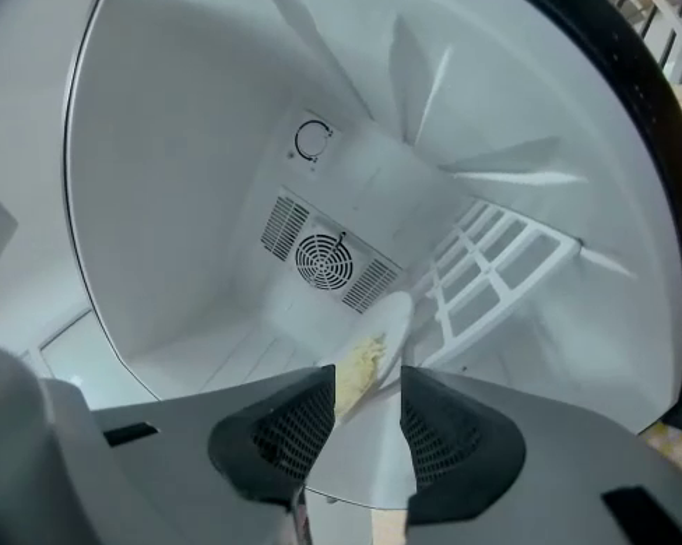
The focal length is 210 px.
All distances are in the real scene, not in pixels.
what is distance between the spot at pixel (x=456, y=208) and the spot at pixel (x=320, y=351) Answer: About 30.7 cm
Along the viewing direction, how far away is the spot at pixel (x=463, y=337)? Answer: About 8.0 cm
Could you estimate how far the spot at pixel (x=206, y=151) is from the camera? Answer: About 15.9 cm
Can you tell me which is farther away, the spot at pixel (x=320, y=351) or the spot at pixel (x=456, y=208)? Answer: The spot at pixel (x=320, y=351)
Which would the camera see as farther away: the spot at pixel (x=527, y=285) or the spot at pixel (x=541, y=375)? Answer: The spot at pixel (x=541, y=375)
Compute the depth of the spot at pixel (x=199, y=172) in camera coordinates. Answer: About 16.9 cm
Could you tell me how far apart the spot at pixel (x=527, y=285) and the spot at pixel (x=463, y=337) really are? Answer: About 3.4 cm
